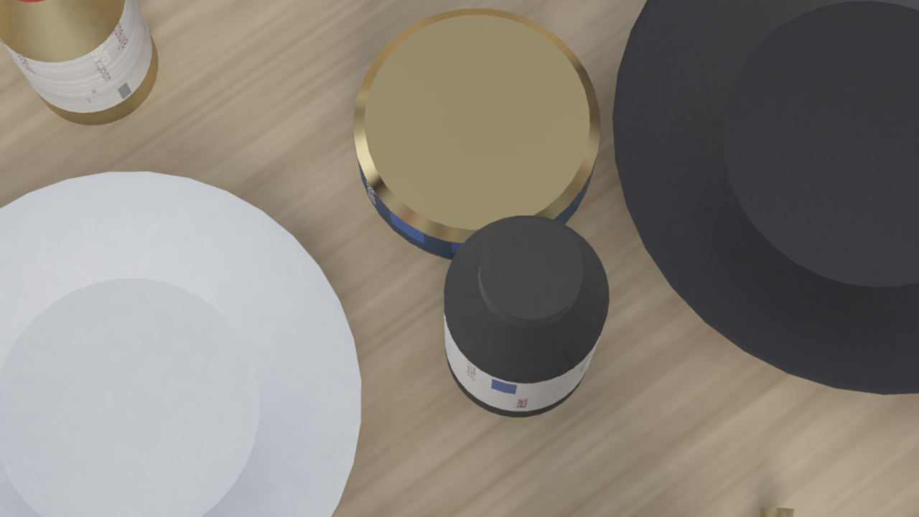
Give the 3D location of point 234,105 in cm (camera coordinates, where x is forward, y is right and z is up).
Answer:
(65.9, -8.1, 5.5)

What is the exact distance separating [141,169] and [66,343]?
0.225ft

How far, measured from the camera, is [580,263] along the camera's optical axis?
20.59 inches

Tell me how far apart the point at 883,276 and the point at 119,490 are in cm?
27.6

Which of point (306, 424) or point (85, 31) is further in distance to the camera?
point (306, 424)

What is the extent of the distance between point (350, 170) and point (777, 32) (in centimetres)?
16.3

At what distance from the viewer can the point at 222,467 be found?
2.047 feet

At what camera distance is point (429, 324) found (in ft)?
2.099

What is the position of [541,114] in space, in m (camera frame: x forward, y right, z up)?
(0.621, 0.028, 0.049)

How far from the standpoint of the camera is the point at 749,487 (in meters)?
0.626

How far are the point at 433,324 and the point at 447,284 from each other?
85mm

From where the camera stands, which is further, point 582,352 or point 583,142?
point 583,142

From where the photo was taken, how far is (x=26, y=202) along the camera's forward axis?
24.96 inches

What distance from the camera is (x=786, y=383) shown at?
25.00 inches

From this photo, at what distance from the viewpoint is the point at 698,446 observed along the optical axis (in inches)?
24.79

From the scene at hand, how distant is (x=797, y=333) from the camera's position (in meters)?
0.625

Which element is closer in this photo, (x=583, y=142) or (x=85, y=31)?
(x=85, y=31)
